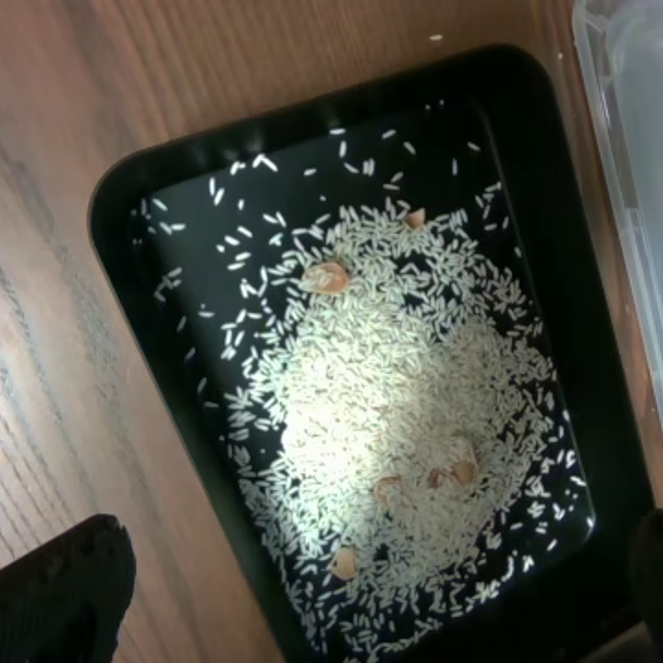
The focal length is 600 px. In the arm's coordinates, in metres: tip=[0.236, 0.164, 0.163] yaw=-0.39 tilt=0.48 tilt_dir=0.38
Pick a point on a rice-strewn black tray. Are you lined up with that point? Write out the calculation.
Rice-strewn black tray: pixel (476, 100)
Where the gripper would land: (233, 358)
Error right in the picture ≈ 0.111 m
Error up in the picture ≈ 0.117 m
Picture right, in the arm's axes = (cos(yaw), sin(yaw)) = (cos(-0.39), sin(-0.39)) = (0.925, -0.380)
Picture up, in the arm's axes = (-sin(yaw), cos(yaw)) = (0.380, 0.925)
Move = error right · picture right + error up · picture up = 0.111 · (0.925, -0.380) + 0.117 · (0.380, 0.925) = (0.147, 0.066) m
Goal = tip + move = (0.236, 0.164) + (0.147, 0.066) = (0.383, 0.230) m
Distance to move = √(0.147² + 0.066²) = 0.161 m
Lined up (within 0.02 m)? 0.161 ≥ 0.02, so no
